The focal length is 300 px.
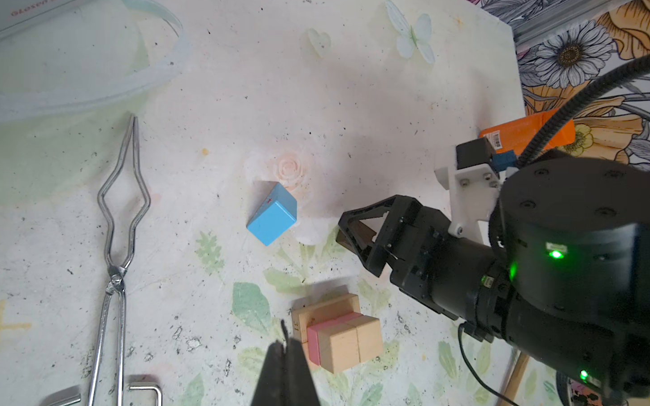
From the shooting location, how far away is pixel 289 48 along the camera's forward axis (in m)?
0.327

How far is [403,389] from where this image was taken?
14.74 inches

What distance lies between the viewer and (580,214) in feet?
0.502

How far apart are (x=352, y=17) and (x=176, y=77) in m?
0.252

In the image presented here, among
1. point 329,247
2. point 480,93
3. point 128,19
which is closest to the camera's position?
point 128,19

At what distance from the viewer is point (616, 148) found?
25.39 inches

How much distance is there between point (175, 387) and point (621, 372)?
0.917 feet

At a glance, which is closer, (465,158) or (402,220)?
(402,220)

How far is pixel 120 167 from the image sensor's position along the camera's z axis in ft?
0.709

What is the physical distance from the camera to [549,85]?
71.8 centimetres

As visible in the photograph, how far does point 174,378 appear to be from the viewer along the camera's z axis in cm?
22.8

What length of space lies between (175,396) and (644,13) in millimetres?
901

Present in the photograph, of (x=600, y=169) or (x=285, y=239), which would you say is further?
(x=285, y=239)

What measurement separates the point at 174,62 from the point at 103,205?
0.431 ft

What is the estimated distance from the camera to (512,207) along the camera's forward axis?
0.170 m

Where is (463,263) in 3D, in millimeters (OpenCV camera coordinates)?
(100, 42, 243)

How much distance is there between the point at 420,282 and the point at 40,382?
27.3 cm

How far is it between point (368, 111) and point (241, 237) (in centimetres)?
22.6

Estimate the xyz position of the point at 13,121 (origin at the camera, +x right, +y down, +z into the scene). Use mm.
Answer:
(-215, -52, 180)

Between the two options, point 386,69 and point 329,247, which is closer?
point 329,247

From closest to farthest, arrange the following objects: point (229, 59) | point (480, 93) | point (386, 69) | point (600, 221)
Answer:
point (600, 221)
point (229, 59)
point (386, 69)
point (480, 93)

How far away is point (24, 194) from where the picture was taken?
181 millimetres

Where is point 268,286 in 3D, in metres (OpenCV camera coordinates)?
(-0.056, 0.073, 0.283)
